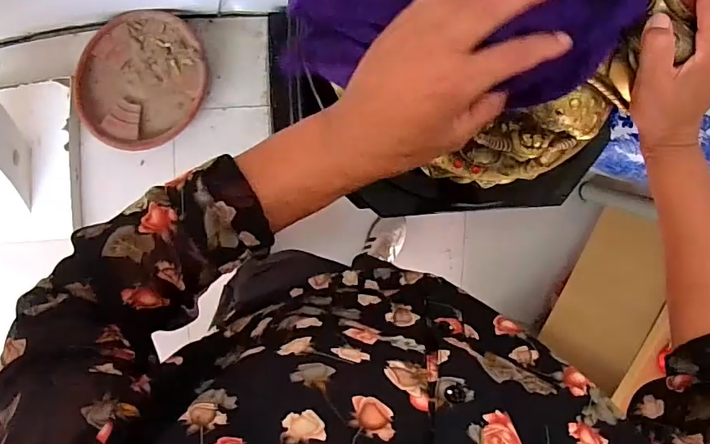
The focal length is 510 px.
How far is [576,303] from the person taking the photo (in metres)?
1.472

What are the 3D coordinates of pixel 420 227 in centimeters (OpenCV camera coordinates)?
(18.8, 1.6, 145.7)

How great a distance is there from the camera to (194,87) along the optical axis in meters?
1.191

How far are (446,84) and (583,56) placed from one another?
0.345 ft

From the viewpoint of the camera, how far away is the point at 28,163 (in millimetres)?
1134

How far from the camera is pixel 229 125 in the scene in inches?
52.29

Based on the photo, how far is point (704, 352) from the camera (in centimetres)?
28.5

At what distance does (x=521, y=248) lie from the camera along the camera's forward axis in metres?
1.469

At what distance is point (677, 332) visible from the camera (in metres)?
0.316

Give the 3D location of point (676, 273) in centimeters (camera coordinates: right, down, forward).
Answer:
(22.9, 3.1, 30.7)

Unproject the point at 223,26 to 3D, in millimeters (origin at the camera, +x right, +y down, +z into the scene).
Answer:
(-351, -518, 1232)

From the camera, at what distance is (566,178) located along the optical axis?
613 mm

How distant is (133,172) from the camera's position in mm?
1243

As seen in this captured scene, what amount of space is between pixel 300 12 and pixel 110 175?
1038mm
